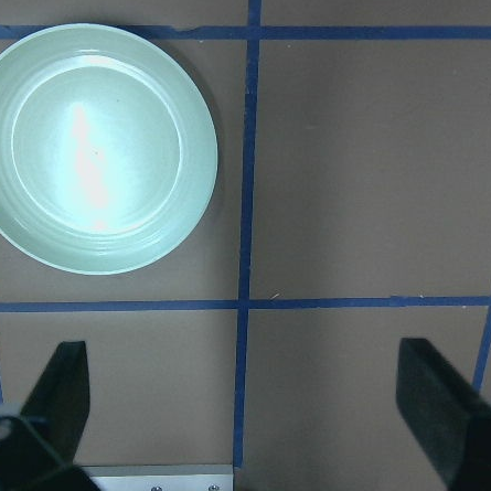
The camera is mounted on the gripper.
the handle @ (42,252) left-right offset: not in the image
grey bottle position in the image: not in frame
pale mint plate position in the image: (89,147)
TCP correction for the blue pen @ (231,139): not in frame
